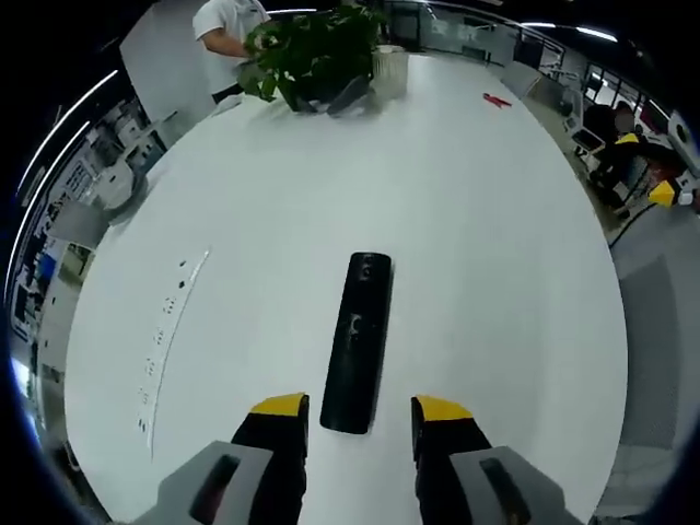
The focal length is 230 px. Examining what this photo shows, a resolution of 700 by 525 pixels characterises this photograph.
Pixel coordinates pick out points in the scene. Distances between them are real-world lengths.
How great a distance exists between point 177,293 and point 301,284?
0.177 metres

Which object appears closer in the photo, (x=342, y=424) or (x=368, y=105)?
(x=342, y=424)

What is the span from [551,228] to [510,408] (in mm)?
230

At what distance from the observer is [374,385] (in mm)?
164

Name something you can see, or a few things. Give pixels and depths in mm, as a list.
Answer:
- remote (359, 339): 174 mm

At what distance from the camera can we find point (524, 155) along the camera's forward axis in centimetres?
29.4

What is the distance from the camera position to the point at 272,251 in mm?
235

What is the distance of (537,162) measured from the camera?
28.7 centimetres

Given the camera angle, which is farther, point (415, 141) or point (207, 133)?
point (207, 133)

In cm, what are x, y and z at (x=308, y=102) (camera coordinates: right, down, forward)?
(-11.1, -37.0, 36.6)

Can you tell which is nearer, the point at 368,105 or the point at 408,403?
the point at 408,403

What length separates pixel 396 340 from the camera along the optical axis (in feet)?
0.607

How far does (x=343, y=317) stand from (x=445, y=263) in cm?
11.0

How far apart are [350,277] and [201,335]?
0.565ft

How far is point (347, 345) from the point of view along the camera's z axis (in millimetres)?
173

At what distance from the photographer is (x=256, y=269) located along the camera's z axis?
22.7 centimetres

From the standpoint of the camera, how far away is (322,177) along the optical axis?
11.13 inches

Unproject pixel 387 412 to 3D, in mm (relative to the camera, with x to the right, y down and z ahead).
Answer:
(20, 103, 159)
